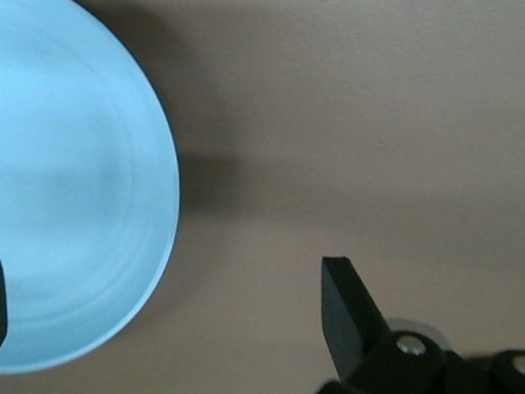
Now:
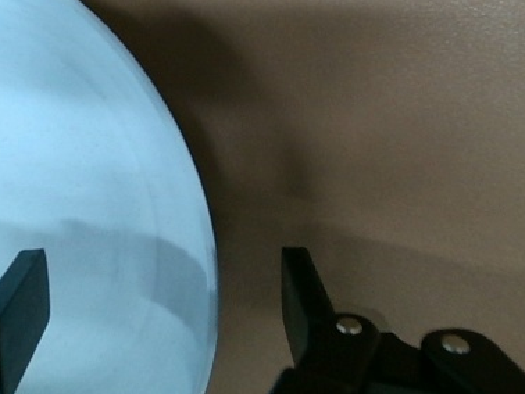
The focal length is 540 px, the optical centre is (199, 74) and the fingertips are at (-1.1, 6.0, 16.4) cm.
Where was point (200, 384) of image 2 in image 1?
[162, 264]
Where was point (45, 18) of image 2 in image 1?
[45, 16]
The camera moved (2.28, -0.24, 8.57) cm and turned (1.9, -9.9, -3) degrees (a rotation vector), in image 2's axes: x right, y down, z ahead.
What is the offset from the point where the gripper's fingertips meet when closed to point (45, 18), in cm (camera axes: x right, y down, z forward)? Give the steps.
In image 1: (45, 16)
Lens distortion: small
Without the rotation = (45, 16) rotated by (-1.9, 9.9, 3) degrees = (145, 30)
Parallax in x = 145 − 45 = 100 px
Pixels from centre = 145 − 199 = -54 px
Depth = (focal length × move right − pixels from centre × move ahead) ÷ parallax = (540 × 2.28 − (-54) × 8.57) ÷ 100 = (1231.2 − (-462.78)) ÷ 100 = 1693.98 ÷ 100 = 16.9 cm
Right of the camera = (x − centre x) × depth ÷ focal length = (45 − 199) × 16.9 ÷ 540 = -4.8 cm
Down from the camera = (y − centre y) × depth ÷ focal length = (18 − 74) × 16.9 ÷ 540 = -1.8 cm
From the fingertips = (right, down, depth) − fingertips = (-4.8, -1.8, 16.9) − (-1.1, 6.0, 16.4) = (-3.7, -7.8, 0.5) cm
Would closing now pinch that exact spot? no
